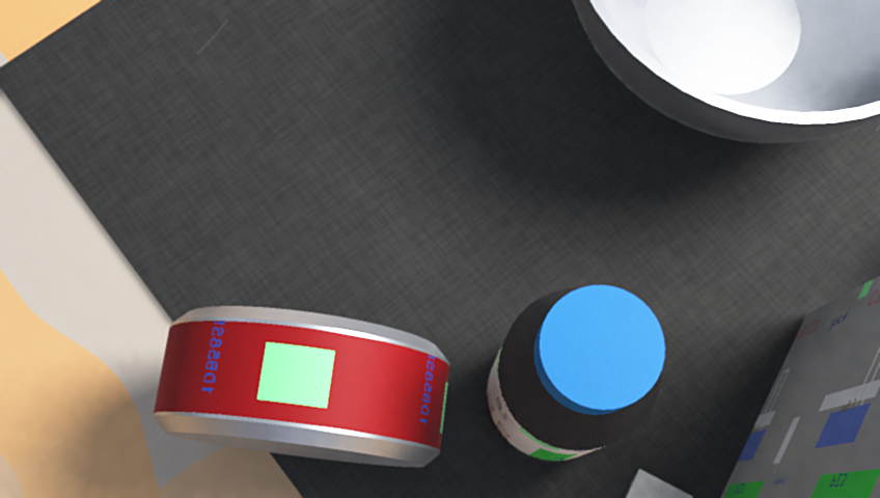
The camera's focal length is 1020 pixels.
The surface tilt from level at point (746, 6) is 0°.
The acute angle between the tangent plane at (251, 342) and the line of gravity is 75°.
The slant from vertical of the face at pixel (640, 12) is 49°.
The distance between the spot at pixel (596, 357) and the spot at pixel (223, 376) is 10 centimetres.
